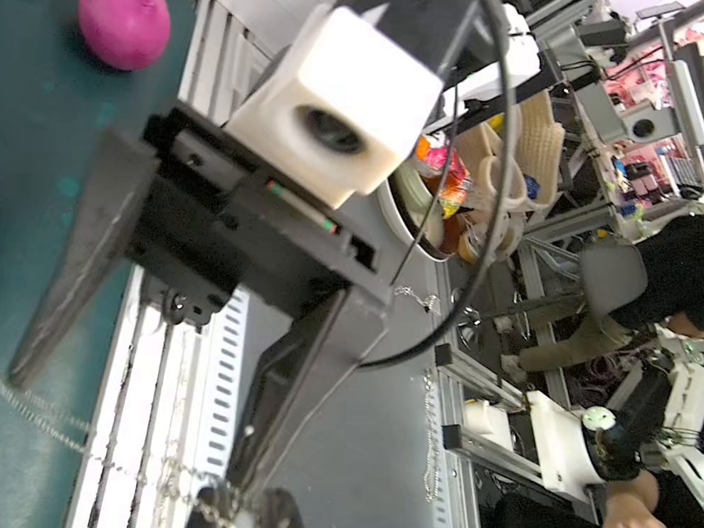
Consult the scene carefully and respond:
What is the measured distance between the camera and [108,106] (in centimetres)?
39.6

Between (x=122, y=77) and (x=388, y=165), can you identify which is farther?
(x=122, y=77)

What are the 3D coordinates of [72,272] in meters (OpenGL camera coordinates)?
(-0.079, -0.002, -0.122)

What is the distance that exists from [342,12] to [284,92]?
2.0 centimetres

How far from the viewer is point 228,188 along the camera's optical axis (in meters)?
0.17

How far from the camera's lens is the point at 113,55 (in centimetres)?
38.0

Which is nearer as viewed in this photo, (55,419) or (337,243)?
(337,243)

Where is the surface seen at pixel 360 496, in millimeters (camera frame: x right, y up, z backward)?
(3, -229, -526)

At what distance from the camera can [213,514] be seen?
0.265 feet

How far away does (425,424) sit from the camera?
680 mm

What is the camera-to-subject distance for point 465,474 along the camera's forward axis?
0.73 metres

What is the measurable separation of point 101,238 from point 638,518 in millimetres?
749

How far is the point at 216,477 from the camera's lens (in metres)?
0.39

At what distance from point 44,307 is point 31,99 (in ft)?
1.01

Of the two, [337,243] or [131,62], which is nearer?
[337,243]

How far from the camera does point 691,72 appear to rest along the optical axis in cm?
54.9

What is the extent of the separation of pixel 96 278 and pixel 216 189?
54 mm

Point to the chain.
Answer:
(44, 411)
